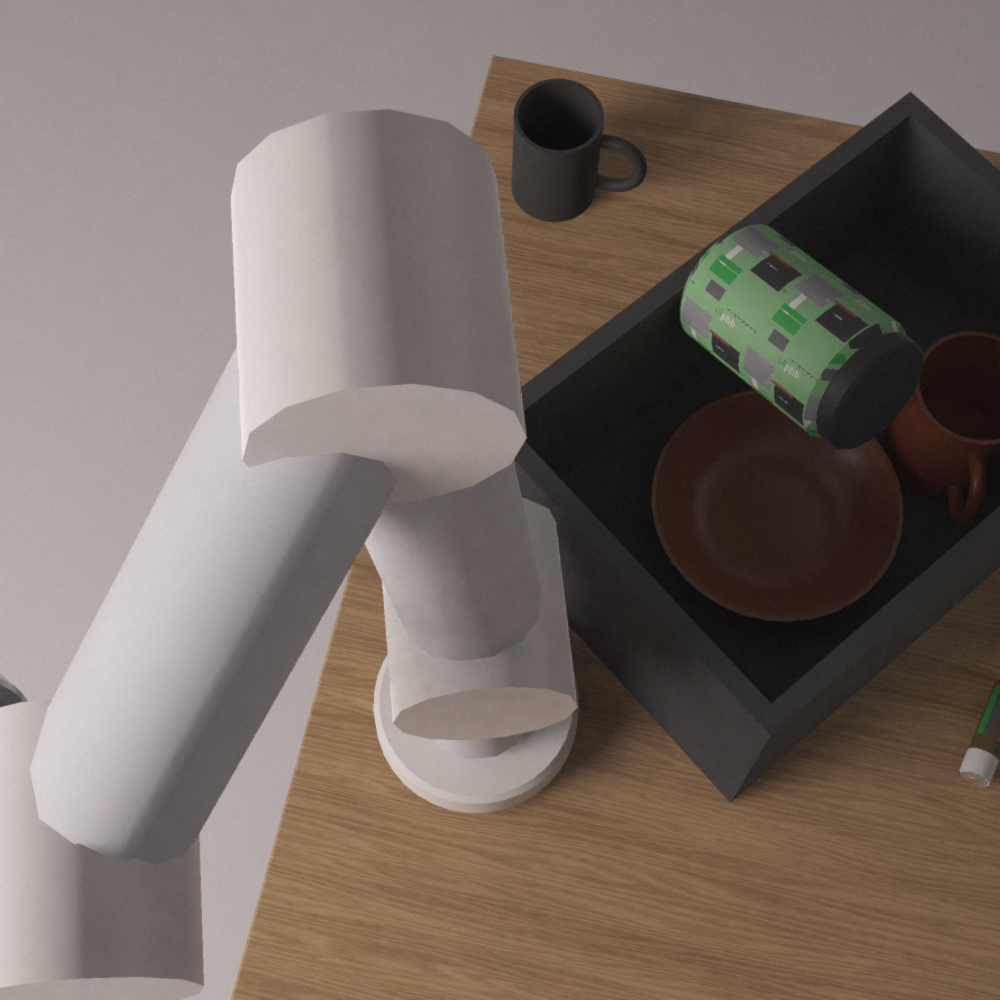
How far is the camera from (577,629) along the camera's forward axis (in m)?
1.185

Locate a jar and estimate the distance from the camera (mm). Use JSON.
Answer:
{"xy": [800, 336], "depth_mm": 1045}

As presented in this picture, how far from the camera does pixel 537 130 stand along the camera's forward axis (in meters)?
1.312

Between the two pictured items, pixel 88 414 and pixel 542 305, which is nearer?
pixel 542 305

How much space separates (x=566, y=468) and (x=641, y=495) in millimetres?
57

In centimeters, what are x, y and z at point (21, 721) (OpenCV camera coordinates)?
(-19.3, 8.9, 70.1)

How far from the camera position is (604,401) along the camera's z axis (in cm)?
116.8

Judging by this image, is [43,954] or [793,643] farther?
[793,643]

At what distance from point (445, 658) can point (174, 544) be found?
0.995ft

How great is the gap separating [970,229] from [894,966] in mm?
493

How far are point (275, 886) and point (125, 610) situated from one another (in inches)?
19.81

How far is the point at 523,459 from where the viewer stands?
3.471 feet

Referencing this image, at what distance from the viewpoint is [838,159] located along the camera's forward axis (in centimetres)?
114.5

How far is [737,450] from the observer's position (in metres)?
1.235

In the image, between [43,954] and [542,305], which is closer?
[43,954]

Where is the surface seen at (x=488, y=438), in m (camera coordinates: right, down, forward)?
(-0.004, -0.022, 0.632)

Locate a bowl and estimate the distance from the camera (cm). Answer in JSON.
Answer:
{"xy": [774, 511], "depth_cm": 122.3}

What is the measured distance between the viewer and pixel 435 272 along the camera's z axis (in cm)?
60.9

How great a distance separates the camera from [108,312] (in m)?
2.147
